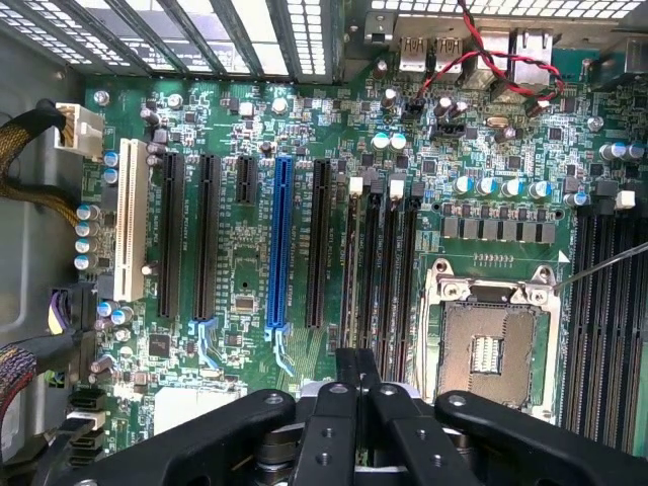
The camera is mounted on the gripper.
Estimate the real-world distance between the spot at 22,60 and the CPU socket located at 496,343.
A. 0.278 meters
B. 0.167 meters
A
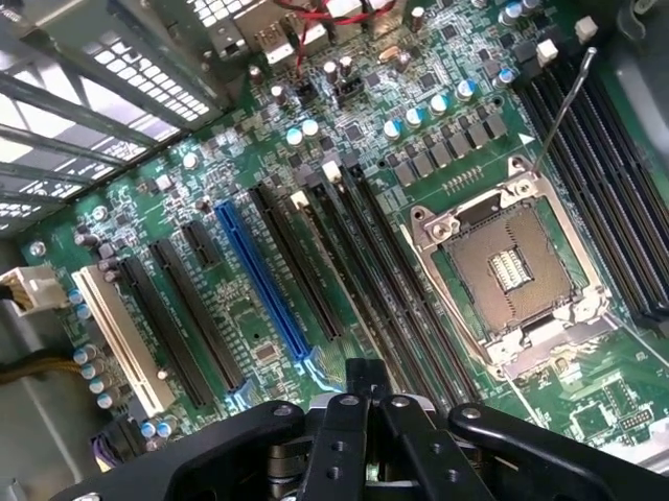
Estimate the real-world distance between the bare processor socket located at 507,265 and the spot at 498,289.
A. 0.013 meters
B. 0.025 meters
A
